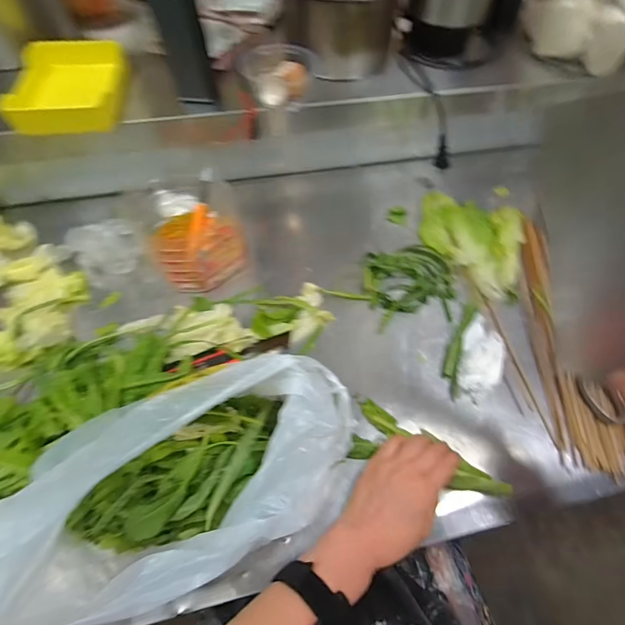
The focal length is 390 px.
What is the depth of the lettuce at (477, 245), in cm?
61.0
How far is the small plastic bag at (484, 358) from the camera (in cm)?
50.8
